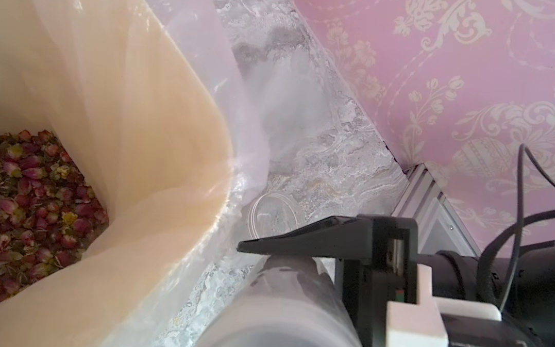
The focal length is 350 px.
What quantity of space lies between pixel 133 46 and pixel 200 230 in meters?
0.096

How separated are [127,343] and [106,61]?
13.4 centimetres

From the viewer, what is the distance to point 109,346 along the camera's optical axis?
121 mm

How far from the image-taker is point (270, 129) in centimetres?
53.6

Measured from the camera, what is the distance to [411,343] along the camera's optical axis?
0.124m

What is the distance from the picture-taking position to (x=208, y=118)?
17.8cm

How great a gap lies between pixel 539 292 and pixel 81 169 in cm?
36.2

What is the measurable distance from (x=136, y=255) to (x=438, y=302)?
0.131 metres

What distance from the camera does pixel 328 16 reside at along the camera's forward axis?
687 mm

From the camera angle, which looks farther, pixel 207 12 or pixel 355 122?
pixel 355 122

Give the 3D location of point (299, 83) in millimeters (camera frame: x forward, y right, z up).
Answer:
(596, 37, 144)

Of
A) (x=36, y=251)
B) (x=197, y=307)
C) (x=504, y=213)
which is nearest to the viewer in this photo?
(x=36, y=251)

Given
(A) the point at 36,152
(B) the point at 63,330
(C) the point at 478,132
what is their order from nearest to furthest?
(B) the point at 63,330 < (A) the point at 36,152 < (C) the point at 478,132

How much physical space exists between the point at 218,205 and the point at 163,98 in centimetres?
6.7

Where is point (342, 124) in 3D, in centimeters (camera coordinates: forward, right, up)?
(62.9, 11.7, 8.3)

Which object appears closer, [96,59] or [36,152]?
[96,59]

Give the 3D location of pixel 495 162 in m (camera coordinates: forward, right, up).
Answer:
(0.645, 0.403, 0.020)

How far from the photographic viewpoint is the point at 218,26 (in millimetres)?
188

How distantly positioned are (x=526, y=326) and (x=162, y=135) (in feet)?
0.737

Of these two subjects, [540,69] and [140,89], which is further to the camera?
[540,69]

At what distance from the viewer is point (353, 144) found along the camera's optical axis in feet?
2.072

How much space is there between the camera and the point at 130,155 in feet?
0.717

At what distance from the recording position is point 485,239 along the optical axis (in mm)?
747
